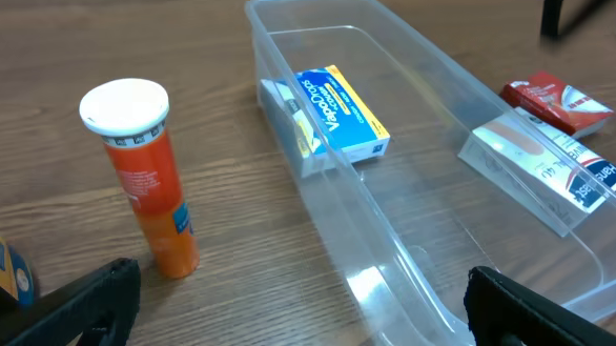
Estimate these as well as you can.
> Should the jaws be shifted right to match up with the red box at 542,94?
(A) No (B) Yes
(B) Yes
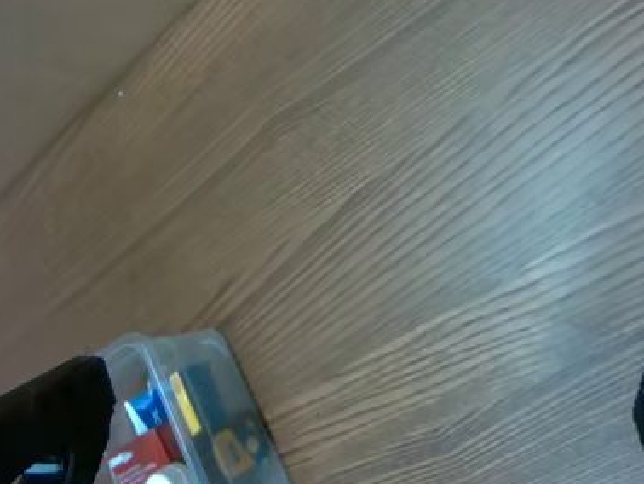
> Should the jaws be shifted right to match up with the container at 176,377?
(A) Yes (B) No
(B) No
